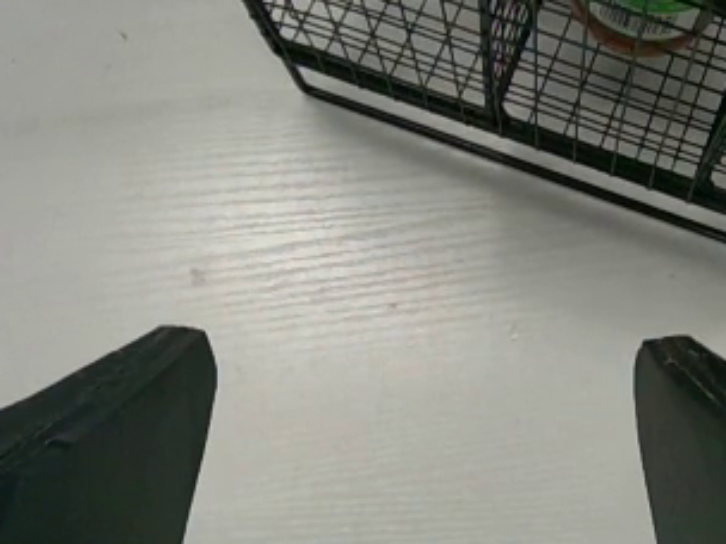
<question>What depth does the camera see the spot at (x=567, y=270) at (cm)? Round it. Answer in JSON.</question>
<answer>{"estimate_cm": 34}</answer>
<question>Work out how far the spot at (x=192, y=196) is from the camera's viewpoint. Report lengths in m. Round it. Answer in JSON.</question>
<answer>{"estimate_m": 0.37}</answer>
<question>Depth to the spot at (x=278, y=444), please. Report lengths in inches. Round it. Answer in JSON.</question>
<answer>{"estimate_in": 13}</answer>
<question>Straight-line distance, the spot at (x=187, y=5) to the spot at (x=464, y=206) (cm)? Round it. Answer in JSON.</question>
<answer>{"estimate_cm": 14}</answer>
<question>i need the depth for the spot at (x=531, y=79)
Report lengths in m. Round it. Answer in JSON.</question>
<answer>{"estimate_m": 0.35}</answer>
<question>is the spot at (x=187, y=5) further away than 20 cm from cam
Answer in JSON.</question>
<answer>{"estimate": true}</answer>
